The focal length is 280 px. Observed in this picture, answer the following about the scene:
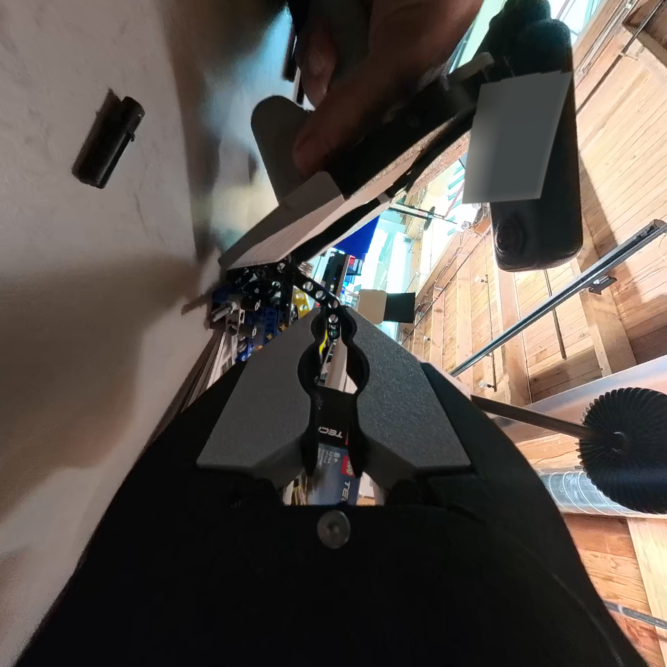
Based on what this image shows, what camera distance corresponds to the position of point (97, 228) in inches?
2.91

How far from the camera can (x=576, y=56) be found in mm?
3627

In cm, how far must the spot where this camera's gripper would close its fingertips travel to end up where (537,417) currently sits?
109.8

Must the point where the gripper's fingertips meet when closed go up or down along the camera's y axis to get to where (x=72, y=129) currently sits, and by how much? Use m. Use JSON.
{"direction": "up", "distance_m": 0.031}

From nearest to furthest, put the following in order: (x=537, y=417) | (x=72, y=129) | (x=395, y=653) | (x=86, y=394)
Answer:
1. (x=395, y=653)
2. (x=72, y=129)
3. (x=86, y=394)
4. (x=537, y=417)

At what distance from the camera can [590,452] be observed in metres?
1.071

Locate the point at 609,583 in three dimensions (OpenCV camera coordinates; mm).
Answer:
(2207, 1996, 2237)

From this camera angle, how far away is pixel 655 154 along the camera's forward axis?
2775 millimetres

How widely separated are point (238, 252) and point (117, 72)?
0.066 metres

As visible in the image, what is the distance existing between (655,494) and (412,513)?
1.343 m

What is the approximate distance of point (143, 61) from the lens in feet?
0.243

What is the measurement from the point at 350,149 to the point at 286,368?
0.315ft

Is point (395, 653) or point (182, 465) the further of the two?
point (182, 465)

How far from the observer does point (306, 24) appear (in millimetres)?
137

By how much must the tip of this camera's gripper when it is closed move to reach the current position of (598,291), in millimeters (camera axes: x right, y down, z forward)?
(2695, -408, 2694)

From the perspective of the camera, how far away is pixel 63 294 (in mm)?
69

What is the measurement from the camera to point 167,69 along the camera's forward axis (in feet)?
0.272

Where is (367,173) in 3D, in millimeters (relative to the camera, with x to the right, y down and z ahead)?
(14, -64, 113)

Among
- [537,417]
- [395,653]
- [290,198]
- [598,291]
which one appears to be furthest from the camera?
[598,291]

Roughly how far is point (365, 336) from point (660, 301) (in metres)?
3.660

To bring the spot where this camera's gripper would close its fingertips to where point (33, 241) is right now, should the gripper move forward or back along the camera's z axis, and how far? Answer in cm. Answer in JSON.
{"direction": "back", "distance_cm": 9.3}

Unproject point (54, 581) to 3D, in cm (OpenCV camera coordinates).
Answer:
(-9.1, 8.1, 9.1)

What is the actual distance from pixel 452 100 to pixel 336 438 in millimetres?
310

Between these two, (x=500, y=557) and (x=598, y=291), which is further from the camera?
(x=598, y=291)

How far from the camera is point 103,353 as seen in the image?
0.087m

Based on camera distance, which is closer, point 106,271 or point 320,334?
point 106,271

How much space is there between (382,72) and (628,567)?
3.553 metres
